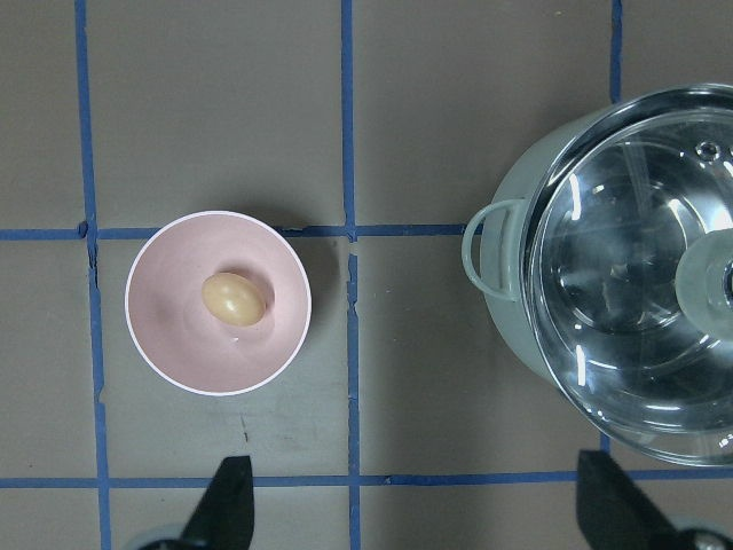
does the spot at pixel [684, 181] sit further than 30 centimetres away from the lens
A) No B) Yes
B
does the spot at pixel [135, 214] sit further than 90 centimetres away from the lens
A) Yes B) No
B
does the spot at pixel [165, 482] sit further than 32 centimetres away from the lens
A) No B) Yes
B
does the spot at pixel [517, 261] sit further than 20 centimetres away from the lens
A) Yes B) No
A
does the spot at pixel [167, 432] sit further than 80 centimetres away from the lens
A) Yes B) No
B
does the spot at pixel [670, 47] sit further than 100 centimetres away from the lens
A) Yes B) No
B
